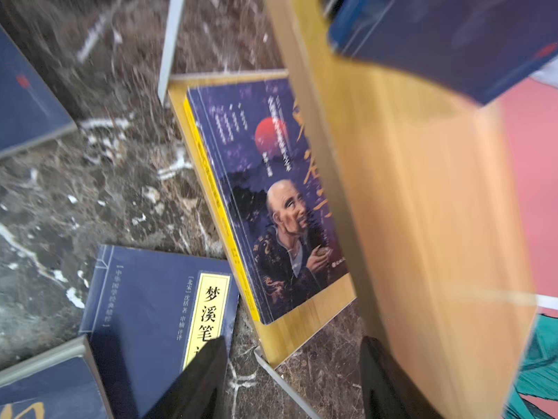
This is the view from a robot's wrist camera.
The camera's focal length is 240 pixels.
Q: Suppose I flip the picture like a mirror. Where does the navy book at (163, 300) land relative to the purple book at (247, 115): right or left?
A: right
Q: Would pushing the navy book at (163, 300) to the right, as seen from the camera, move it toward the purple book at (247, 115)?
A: yes
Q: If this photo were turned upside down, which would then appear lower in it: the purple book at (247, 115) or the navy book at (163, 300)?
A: the purple book
